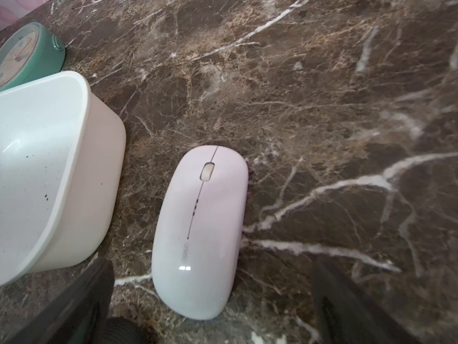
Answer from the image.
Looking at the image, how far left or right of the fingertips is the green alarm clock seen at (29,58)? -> Close to 25.7 cm to the left.
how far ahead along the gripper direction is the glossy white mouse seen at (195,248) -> About 3.7 cm along the axis.
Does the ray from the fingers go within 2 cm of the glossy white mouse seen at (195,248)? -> no
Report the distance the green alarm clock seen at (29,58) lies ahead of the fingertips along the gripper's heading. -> Approximately 27.3 cm.
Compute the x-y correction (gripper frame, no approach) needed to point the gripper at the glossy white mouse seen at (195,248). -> Shift 0.8 cm to the left and 3.2 cm down.
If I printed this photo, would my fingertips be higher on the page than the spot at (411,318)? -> Yes.
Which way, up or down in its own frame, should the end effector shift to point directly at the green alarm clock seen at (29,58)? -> For pointing at the green alarm clock seen at (29,58), the required vertical shift in the gripper's frame is up.
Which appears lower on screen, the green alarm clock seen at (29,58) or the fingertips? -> The fingertips are lower in the shot.
